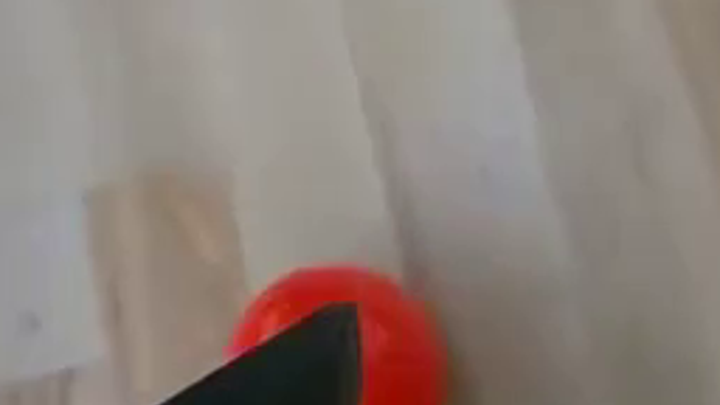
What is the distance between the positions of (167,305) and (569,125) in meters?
0.13

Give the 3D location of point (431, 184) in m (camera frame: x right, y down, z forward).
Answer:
(0.021, -0.005, 0.262)

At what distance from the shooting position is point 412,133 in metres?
0.27

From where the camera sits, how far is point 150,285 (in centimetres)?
27.2

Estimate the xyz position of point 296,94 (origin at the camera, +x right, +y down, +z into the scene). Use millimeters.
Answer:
(-17, -32, 272)

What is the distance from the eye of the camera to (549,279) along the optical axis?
9.93 inches

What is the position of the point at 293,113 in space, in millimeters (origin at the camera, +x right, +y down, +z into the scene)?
(-18, -26, 271)

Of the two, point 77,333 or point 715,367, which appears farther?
point 77,333

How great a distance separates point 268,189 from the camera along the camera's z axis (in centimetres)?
27.0

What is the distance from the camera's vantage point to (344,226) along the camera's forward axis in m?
0.26

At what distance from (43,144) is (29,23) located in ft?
0.12

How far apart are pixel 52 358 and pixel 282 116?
0.309 ft

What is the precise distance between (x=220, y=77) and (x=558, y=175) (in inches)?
4.06

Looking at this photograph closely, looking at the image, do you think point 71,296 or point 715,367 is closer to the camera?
point 715,367

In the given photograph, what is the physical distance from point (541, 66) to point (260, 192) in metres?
0.09

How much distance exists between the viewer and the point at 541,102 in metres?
0.26

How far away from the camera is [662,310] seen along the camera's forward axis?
0.805 feet

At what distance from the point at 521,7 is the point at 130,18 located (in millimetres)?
117

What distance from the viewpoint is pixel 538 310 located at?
25.1 centimetres

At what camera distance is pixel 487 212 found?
0.845 ft
